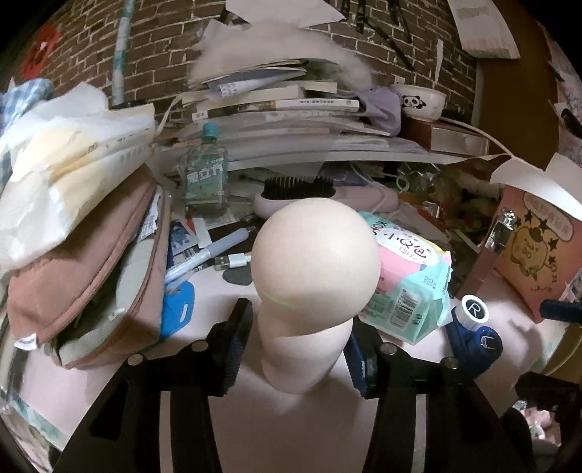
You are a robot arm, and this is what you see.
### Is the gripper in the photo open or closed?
The gripper is open, with its black fingers apart on either side of a pale rounded object.

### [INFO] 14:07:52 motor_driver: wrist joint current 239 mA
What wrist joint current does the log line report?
The log line reports a wrist joint current of 239 mA.

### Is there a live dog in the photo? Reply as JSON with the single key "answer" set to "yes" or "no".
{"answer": "no"}

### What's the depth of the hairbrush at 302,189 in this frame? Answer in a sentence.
Along the camera's viewing axis, the hairbrush at 302,189 is 9.4 in out.

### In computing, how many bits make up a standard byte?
A standard byte is made up of eight bits.

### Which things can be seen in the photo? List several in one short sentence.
In view are a pale rounded object, a clear bottle with a teal cap, a black-bristled brush, a box with a barcode, a stack of papers or books, a bowl and a brick-patterned wall.

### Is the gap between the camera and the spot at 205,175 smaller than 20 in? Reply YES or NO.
YES

